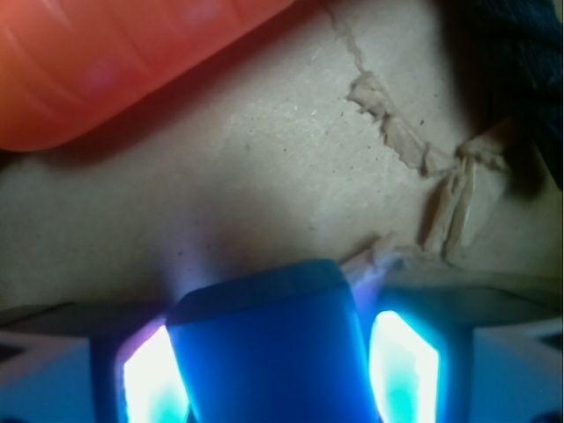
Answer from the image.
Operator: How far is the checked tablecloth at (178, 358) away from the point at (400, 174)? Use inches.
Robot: This image doesn't seem to have a checked tablecloth in it.
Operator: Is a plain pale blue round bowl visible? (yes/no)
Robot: no
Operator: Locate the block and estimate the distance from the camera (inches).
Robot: (264, 352), 2.0 inches
